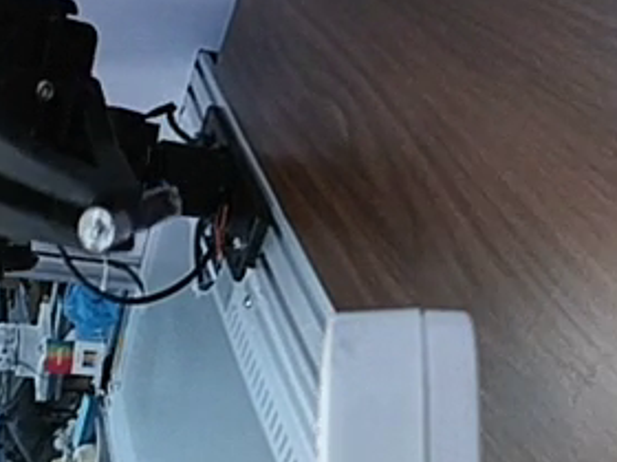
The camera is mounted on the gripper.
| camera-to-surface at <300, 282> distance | 50.8 centimetres |
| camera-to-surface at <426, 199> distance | 38.1 centimetres |
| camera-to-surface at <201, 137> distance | 70.3 centimetres |
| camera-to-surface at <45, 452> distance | 354.0 centimetres |
